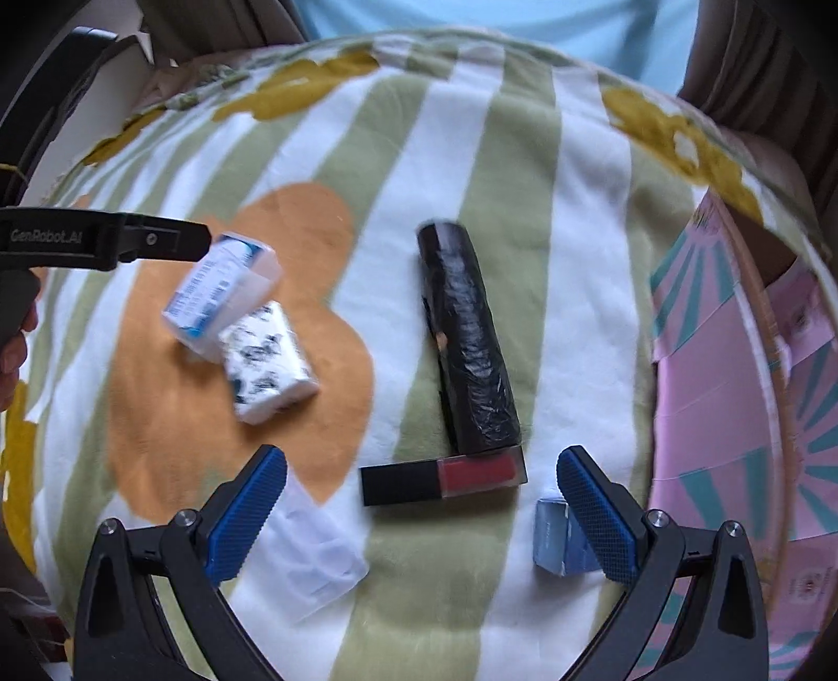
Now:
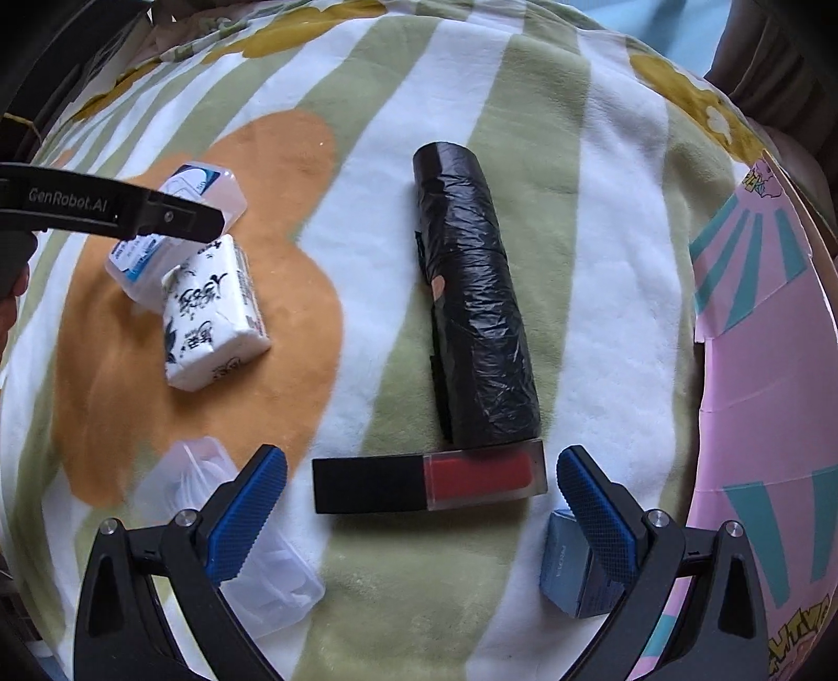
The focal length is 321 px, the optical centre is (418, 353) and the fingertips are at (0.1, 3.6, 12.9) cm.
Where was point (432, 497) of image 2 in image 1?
[445, 490]
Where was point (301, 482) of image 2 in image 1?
[349, 486]
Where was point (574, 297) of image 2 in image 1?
[546, 337]
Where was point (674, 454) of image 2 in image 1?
[636, 452]
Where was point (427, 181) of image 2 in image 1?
[428, 256]
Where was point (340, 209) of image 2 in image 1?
[360, 276]
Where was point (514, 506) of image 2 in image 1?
[506, 495]
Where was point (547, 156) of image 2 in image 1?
[524, 216]
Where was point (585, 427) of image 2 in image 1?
[557, 435]
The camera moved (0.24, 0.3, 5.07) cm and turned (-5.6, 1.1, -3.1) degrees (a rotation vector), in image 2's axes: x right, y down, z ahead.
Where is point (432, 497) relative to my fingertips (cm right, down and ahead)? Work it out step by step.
In image 1: (445, 490)
Lens distortion: small
With the camera's turn undone = (445, 490) rotated by (5.6, -1.1, 3.1) degrees = (432, 455)
Parallax in y = 455 - 497 = -42 px
Pixels from centre = 455 - 353 = 102 px
Depth = (focal length · move down - pixels from centre · move ahead) / parallax = (321 · 0.3 - 102 · 5.07) / (-42) = (96.3 - 517.14) / (-42) = -420.84 / (-42) = 10.0 cm
Right of the camera ≈ 0.5 cm
Down from the camera ≈ 4.8 cm
Offset = (right, down, depth) - fingertips = (0.5, 4.8, 10.0) - (0.1, 3.6, 12.9) = (0.4, 1.2, -2.9) cm
Between the fingers? maybe
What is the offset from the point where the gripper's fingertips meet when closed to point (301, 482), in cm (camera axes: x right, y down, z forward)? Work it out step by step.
In image 1: (349, 486)
Lens distortion: too large to triangulate
Depth by eye ≈ 11.4 cm
Right of the camera ≈ -4.6 cm
Down from the camera ≈ 5.1 cm
Offset = (right, down, depth) - fingertips = (-4.6, 5.1, 11.4) - (0.1, 3.6, 12.9) = (-4.7, 1.5, -1.5) cm
Between the fingers? maybe
